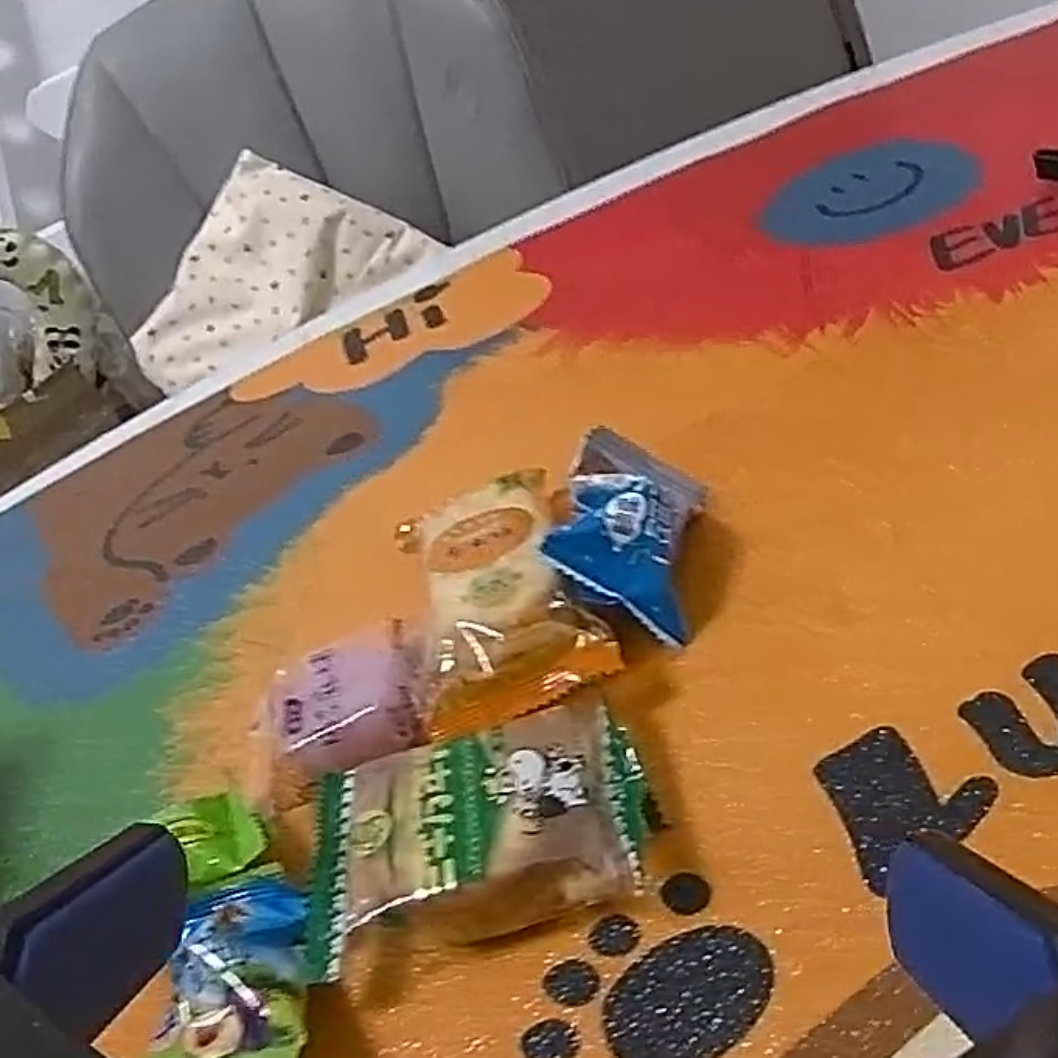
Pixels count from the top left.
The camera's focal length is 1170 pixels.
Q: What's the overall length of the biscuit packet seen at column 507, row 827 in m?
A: About 0.082 meters, I think.
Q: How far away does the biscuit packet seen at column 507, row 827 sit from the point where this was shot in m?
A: The depth is 0.249 meters.
